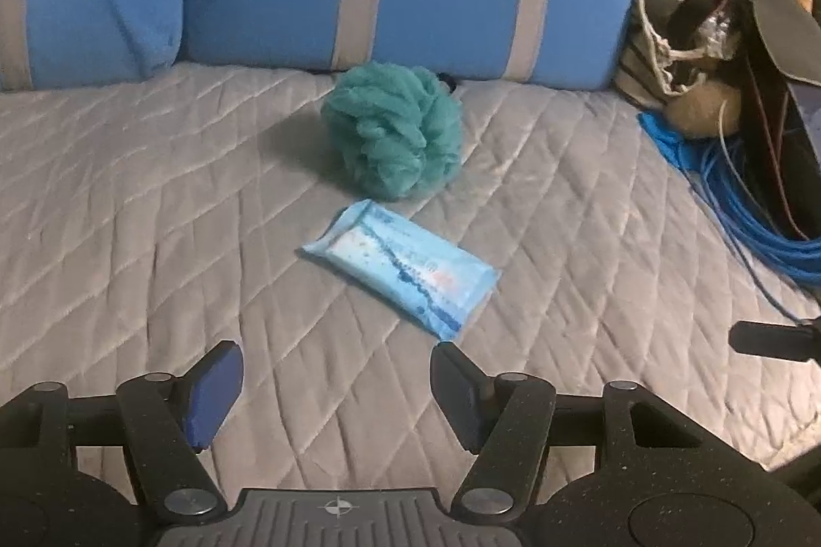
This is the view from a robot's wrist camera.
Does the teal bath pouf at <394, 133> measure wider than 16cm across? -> No
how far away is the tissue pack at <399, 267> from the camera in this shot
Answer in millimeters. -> The tissue pack at <399, 267> sits about 344mm away.
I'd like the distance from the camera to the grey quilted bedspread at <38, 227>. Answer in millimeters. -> About 343mm.
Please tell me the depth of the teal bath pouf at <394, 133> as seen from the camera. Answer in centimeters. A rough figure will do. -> Roughly 39cm from the viewpoint.
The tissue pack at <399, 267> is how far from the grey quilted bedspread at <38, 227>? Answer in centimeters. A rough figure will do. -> roughly 28cm
